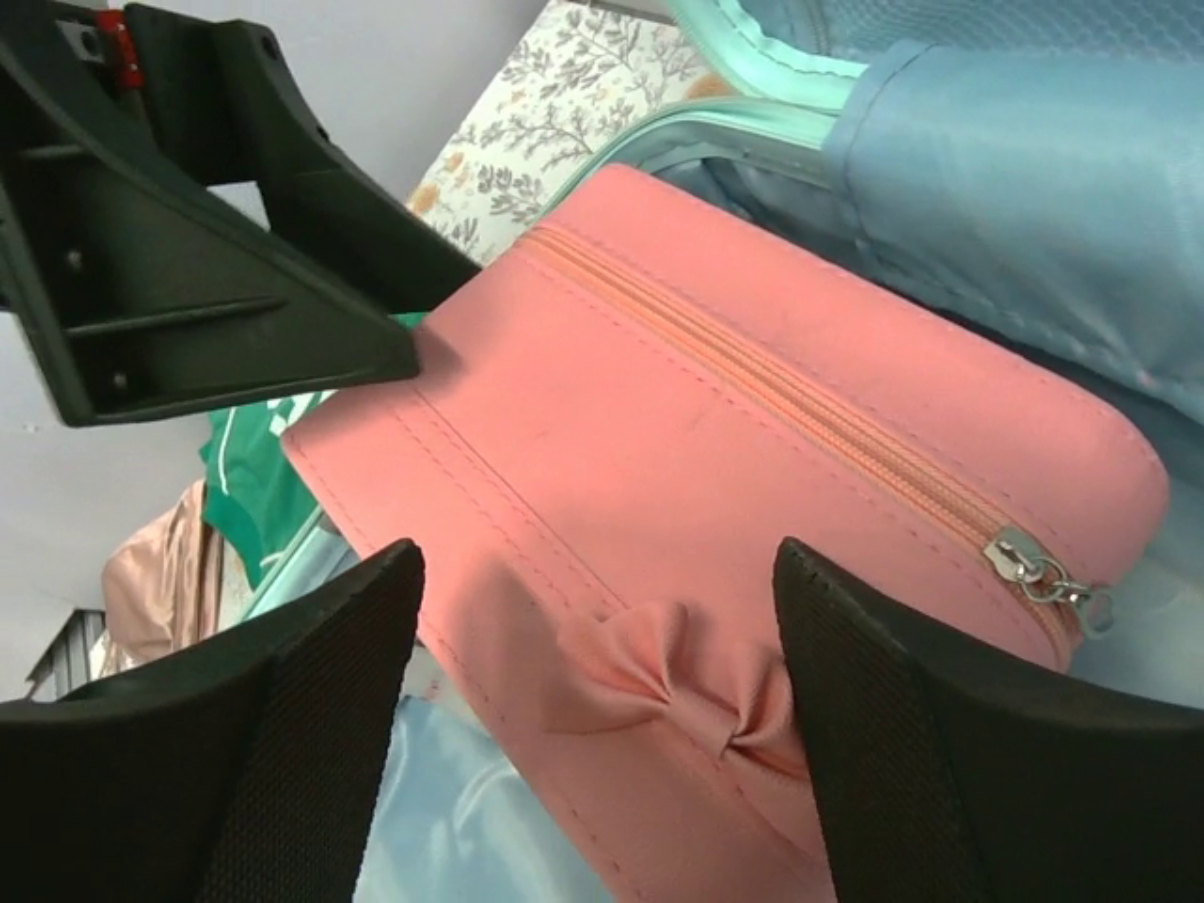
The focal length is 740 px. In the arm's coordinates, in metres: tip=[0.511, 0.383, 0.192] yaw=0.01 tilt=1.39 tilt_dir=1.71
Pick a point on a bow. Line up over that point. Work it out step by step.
Bow: pixel (681, 693)
Going straight down, the gripper lands at: (637, 574)
Error right in the image ≈ 0.010 m
Error up in the image ≈ -0.026 m
Image right, in the arm's axes = (cos(yaw), sin(yaw)) = (cos(0.01), sin(0.01)) = (1.000, 0.010)
Image up, in the arm's axes = (-sin(yaw), cos(yaw)) = (-0.010, 1.000)
Move = error right × image right + error up × image up = 0.010 × (1.000, 0.010) + (-0.026) × (-0.010, 1.000) = (0.010, -0.026) m
Goal = tip + move = (0.511, 0.383) + (0.010, -0.026) = (0.521, 0.357) m
Length of the move = √(0.010² + (-0.026)²) = 0.028 m
Lined up to begin with (within 0.02 m)? 0.028 ≥ 0.02, so no
